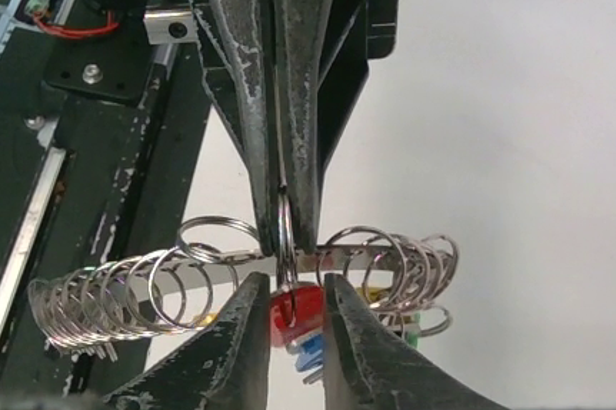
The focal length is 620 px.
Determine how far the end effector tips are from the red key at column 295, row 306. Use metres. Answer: about 0.004 metres
